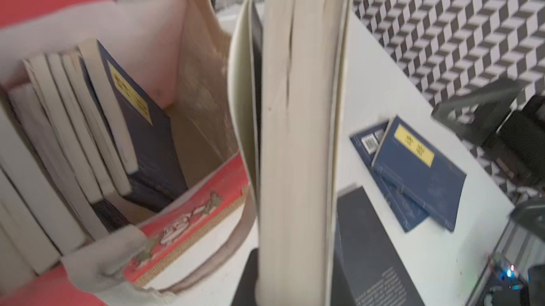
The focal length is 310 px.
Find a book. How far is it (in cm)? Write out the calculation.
Pixel: (410, 163)
Edges: (382, 140), (459, 202)
Apparent size = √((459 − 382)² + (202 − 140)²) = 99 px
True size ≈ 17.8 cm
Distance from the camera = focal length × true size / apparent size = 310 × 17.8 / 99 = 55.7 cm
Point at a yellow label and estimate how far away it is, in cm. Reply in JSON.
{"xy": [403, 135], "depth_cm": 63.8}
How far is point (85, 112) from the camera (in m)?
0.26
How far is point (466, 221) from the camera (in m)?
0.62
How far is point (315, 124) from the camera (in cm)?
6.7
